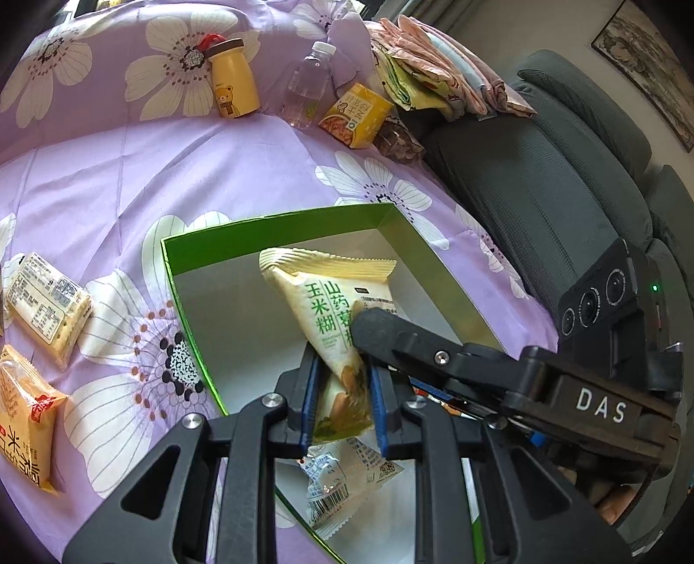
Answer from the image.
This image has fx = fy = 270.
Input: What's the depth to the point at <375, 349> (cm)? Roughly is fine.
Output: 10cm.
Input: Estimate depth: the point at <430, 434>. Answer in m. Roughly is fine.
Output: 0.06m.
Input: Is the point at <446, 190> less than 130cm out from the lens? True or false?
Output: True.
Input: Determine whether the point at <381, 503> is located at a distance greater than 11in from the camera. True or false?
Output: False.
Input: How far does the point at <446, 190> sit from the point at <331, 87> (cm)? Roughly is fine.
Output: 36cm.
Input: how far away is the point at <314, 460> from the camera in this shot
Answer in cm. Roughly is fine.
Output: 12cm.
